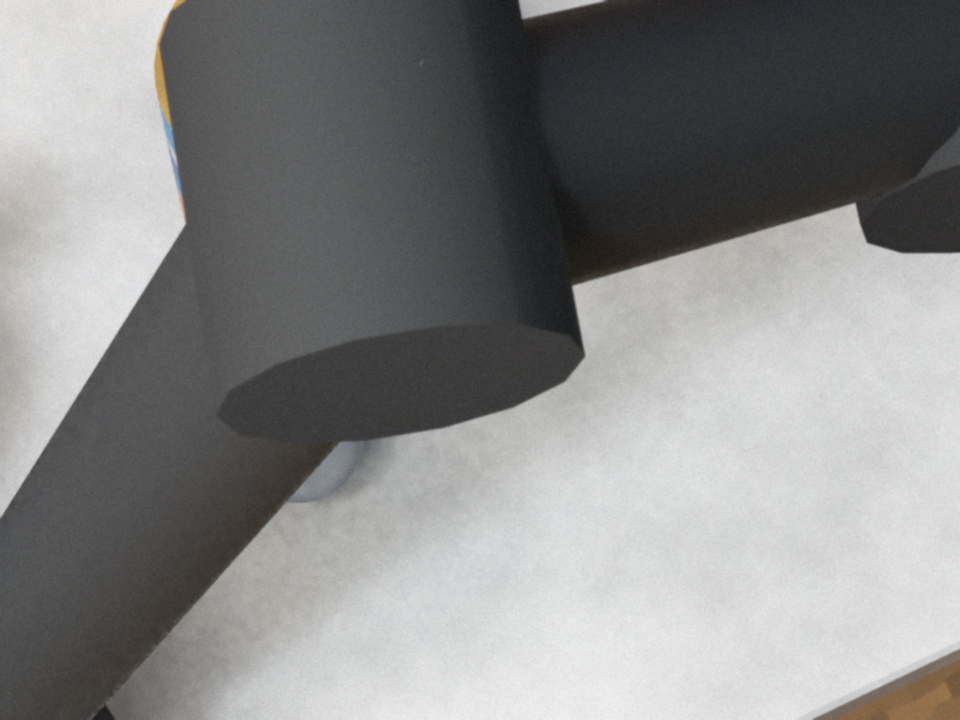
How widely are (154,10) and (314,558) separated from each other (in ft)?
0.619

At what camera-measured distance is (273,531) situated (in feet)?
3.322

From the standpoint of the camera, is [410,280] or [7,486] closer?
[410,280]

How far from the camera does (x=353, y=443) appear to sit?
991 mm

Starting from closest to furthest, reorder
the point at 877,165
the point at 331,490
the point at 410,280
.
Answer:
the point at 410,280, the point at 877,165, the point at 331,490

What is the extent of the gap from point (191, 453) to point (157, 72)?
36.4 centimetres

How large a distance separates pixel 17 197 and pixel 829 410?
0.264 metres

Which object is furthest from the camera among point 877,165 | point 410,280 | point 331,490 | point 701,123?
point 331,490

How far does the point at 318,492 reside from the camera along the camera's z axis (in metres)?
0.991

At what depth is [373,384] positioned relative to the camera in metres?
0.519

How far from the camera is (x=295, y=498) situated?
992 mm

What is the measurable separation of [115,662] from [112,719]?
0.240 m

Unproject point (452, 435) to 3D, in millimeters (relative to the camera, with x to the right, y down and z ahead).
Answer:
(-9, 23, 1022)

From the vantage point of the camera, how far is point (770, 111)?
0.559 m

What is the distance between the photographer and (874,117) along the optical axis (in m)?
0.576

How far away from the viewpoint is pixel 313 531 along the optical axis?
101.3cm

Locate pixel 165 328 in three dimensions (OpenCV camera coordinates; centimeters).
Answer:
(-5.4, -0.5, 57.0)

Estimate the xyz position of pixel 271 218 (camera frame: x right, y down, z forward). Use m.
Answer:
(-0.032, -0.022, 0.505)

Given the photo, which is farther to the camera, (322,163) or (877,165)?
(877,165)

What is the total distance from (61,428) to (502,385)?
0.159m

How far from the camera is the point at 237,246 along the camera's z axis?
0.509 metres

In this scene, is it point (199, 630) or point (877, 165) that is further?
point (199, 630)

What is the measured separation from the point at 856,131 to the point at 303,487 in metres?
0.437
